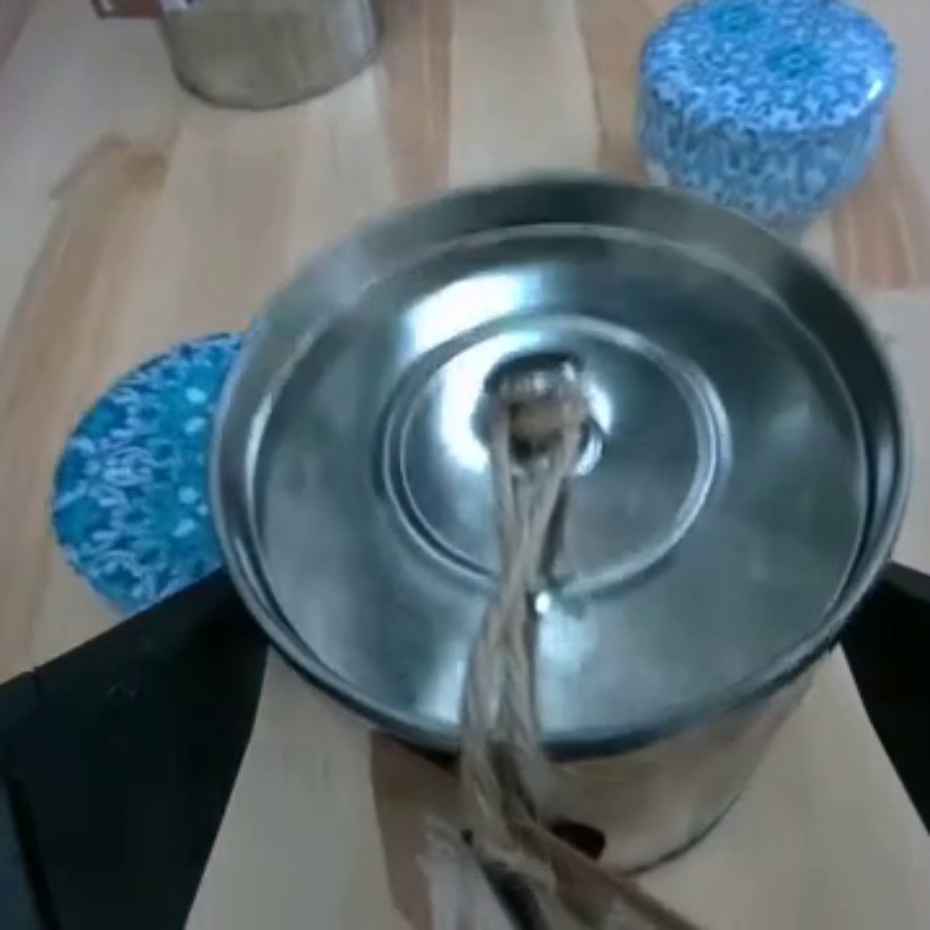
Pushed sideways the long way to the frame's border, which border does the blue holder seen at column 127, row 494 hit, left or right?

right

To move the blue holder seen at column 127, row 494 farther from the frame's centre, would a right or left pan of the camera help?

right

